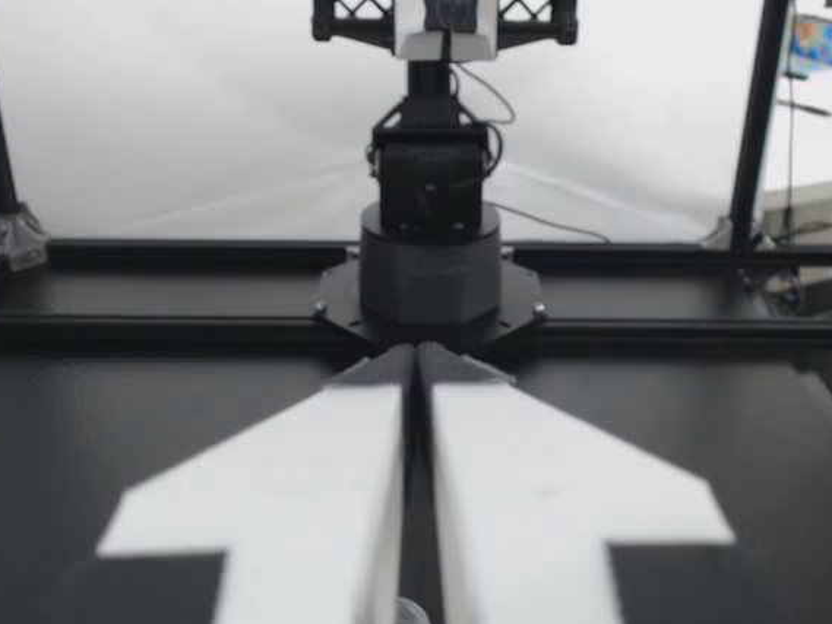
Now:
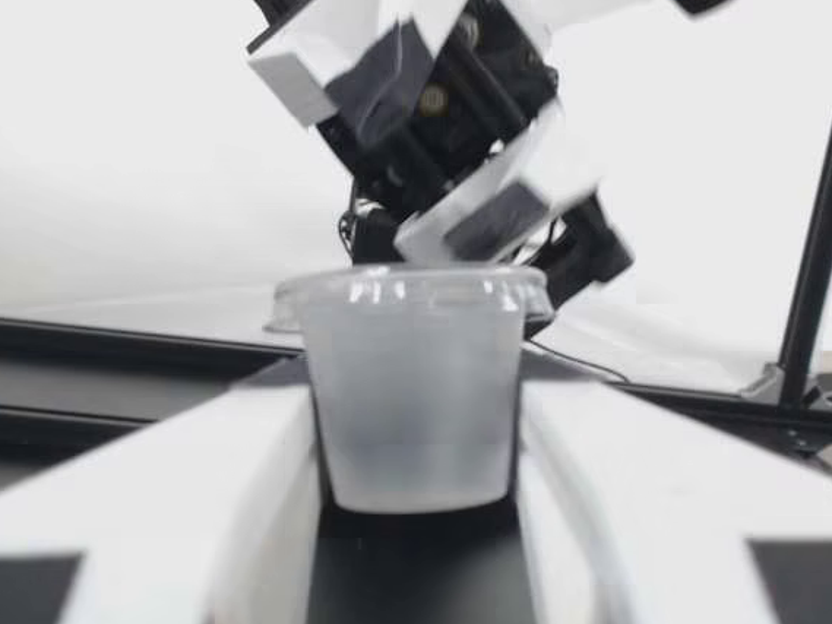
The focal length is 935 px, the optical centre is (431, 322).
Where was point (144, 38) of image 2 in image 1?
out of view
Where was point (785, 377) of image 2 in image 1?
[734, 228]
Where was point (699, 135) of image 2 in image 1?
[657, 31]
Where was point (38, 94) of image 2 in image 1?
[115, 53]
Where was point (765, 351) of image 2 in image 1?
[721, 199]
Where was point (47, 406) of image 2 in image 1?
[174, 313]
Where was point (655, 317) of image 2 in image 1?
[633, 182]
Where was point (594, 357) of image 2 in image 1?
[585, 219]
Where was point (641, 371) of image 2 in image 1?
[621, 231]
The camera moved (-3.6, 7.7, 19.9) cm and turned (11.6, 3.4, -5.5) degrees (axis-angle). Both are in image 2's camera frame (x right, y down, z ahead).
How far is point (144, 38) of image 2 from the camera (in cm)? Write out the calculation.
Same point in image 1: out of view, so can't triangulate
Depth by eye ≈ 77.0 cm
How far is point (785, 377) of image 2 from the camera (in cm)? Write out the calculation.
Same point in image 1: (734, 228)
Lens distortion: small
Without the rotation = (734, 228) rotated by (-11.6, -3.4, 5.5) degrees = (673, 444)
Disparity in x = 673 − 785 = -112 px
Pixels from centre = 673 − 431 = 242 px
Depth = (focal length × move right − pixels from centre × move ahead) ÷ disparity = (935 × (-3.6) − 242 × 19.9) ÷ (-112) = (-3366 − 4815.8) ÷ (-112) = -8181.8 ÷ (-112) = 73.1 cm
